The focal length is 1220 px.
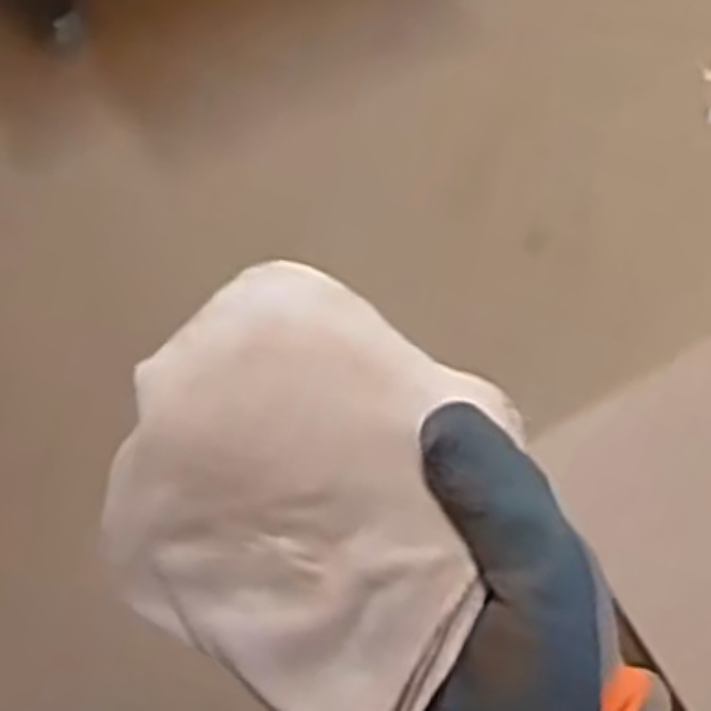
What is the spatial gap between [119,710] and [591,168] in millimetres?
964

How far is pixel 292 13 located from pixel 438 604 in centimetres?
152.3

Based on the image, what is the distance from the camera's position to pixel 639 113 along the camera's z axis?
5.561 feet

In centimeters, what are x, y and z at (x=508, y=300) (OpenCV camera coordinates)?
(18.7, -6.5, 151.7)

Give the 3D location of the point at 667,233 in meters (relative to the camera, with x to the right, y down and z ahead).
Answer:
(0.391, -0.149, 1.572)

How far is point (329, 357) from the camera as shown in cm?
40.8

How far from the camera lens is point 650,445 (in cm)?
63.4

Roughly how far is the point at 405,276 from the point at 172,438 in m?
1.171

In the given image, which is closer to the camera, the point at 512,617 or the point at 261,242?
the point at 512,617

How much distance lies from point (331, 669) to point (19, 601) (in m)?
1.339

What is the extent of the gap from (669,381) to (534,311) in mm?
875

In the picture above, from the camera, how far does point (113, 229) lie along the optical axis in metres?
1.666

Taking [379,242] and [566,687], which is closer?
[566,687]

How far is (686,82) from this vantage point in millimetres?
1701

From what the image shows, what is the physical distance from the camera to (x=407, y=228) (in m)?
1.643

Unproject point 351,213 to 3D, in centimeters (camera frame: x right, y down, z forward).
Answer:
(-0.6, -18.6, 166.6)

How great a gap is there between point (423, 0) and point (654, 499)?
1.317 metres

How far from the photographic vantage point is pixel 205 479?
40.5 centimetres

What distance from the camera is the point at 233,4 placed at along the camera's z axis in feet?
5.840

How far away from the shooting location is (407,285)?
154.6 cm
